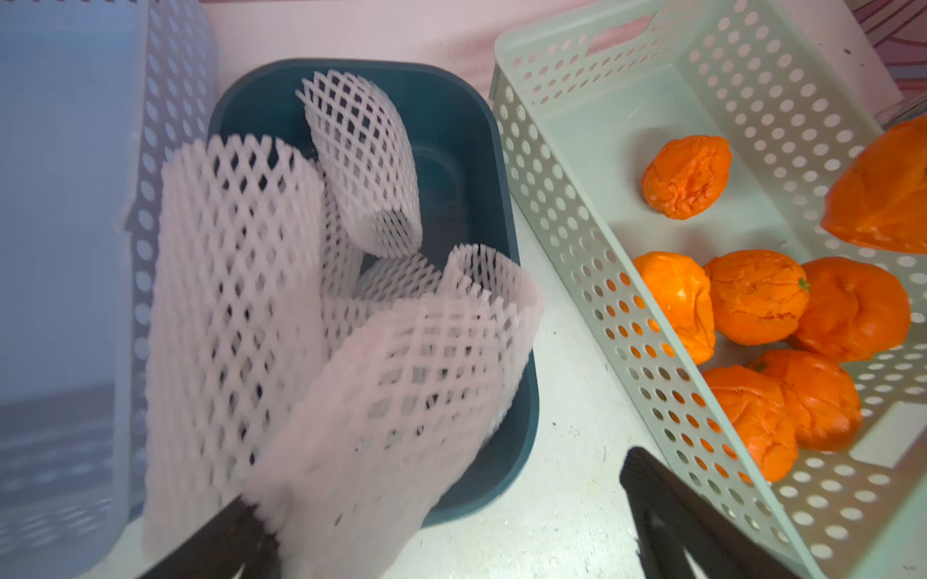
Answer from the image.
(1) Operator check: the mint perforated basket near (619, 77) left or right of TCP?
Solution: right
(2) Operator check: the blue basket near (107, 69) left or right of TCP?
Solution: left
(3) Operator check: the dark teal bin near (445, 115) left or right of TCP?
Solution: left
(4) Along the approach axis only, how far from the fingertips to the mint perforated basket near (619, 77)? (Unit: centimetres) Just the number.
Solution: 29.4
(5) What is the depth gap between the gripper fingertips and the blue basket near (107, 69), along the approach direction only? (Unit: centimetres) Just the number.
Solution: 21.9
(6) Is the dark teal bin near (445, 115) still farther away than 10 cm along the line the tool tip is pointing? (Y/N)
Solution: Y
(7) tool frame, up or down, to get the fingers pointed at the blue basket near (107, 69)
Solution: up
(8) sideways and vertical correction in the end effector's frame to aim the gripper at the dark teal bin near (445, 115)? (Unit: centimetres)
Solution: left: 1.4, up: 8.4
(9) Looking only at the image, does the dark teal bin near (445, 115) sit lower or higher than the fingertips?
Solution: higher
